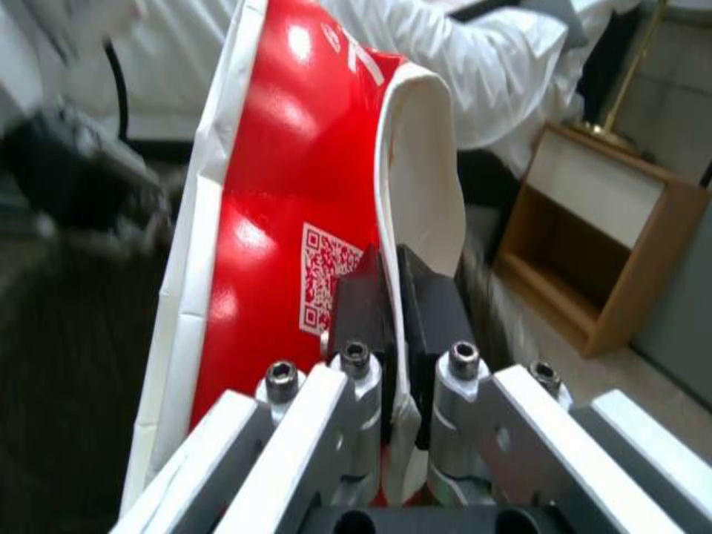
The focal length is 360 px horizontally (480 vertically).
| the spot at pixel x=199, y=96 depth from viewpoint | 61.9 cm. |
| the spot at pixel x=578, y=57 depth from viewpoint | 114.8 cm. |
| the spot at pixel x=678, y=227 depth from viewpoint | 102.9 cm. |
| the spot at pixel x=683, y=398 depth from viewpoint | 111.8 cm. |
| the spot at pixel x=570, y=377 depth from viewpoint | 101.2 cm. |
